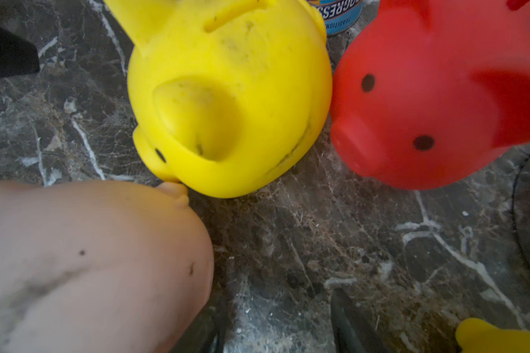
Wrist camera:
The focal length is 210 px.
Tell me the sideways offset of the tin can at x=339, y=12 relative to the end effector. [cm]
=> Right 5.3 centimetres
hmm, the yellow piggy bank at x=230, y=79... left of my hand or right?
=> Left
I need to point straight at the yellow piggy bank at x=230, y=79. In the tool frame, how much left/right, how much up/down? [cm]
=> Left 1.9 centimetres, up 8.6 centimetres
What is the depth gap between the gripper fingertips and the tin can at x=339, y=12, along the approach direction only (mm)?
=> About 167 millimetres
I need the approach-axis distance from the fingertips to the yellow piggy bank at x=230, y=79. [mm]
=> About 28 millimetres
